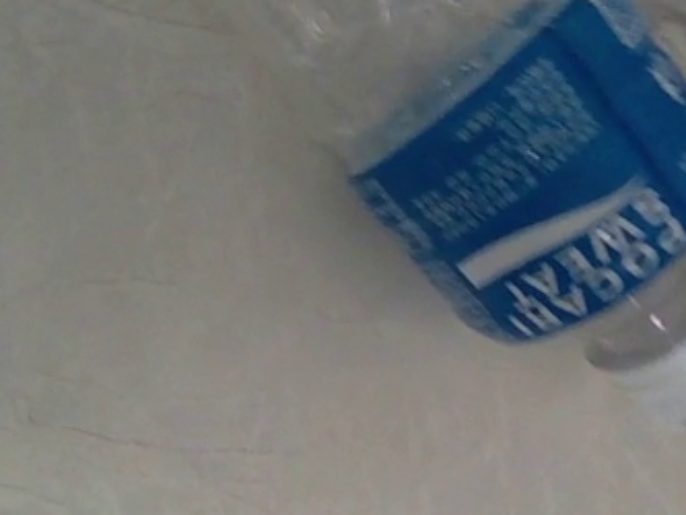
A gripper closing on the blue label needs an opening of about 57 mm.
